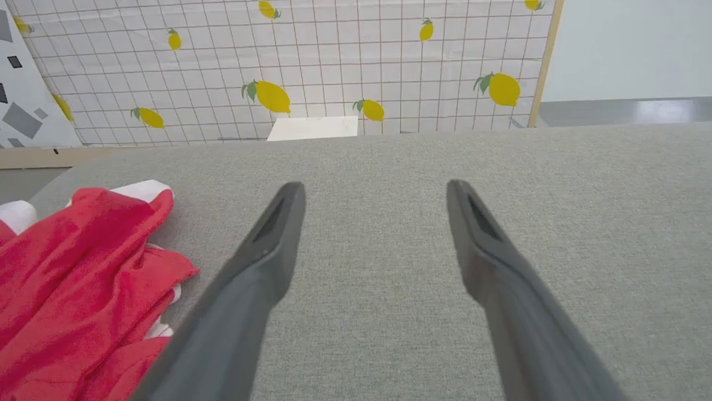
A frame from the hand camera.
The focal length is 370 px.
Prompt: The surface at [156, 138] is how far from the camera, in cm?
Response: In camera coordinates, the surface at [156, 138] has a depth of 96.9 cm.

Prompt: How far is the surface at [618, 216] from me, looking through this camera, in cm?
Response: Along the camera's viewing axis, the surface at [618, 216] is 29.1 cm out.

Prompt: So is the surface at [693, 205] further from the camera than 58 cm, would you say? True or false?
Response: False.

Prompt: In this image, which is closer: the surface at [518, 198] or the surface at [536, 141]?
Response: Between the surface at [518, 198] and the surface at [536, 141], the one closer to the camera is the surface at [518, 198].

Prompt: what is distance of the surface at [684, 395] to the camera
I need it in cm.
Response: The surface at [684, 395] has a depth from the camera of 19.2 cm.

